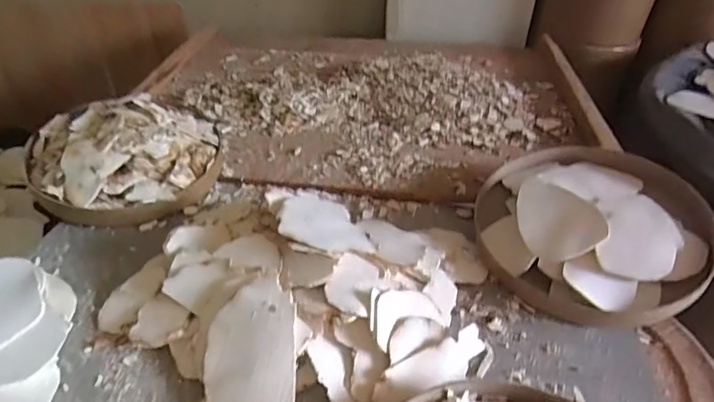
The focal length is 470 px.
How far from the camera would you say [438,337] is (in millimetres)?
528

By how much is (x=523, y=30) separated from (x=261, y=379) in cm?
121.6

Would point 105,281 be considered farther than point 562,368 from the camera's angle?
Yes

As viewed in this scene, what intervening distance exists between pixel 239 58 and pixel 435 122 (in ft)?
1.948

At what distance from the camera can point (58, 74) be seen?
154.8cm

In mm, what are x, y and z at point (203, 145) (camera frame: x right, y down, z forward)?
(-259, -93, 785)

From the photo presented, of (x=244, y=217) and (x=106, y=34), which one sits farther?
(x=106, y=34)

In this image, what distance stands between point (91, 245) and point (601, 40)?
1.284 meters

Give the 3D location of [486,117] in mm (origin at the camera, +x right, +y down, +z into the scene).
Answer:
(257, -166, 926)

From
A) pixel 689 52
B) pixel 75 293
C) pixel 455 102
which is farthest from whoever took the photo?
pixel 689 52

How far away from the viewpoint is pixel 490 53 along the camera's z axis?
127.6 cm

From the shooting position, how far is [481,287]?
0.621 m

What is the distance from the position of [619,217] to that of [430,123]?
39.6 cm

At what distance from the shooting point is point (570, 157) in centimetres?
74.2

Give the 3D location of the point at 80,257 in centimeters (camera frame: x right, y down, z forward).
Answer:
(-38.9, 8.0, 65.7)

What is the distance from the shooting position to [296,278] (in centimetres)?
55.7

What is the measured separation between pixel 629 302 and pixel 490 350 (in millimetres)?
184

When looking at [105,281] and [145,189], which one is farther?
[145,189]

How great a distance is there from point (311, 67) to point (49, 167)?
62.7cm

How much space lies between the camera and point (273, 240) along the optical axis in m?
0.604

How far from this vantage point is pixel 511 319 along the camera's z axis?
58.7 centimetres

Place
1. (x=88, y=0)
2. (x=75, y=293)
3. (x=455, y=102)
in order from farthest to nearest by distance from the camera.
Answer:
(x=88, y=0)
(x=455, y=102)
(x=75, y=293)

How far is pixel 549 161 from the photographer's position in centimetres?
75.0
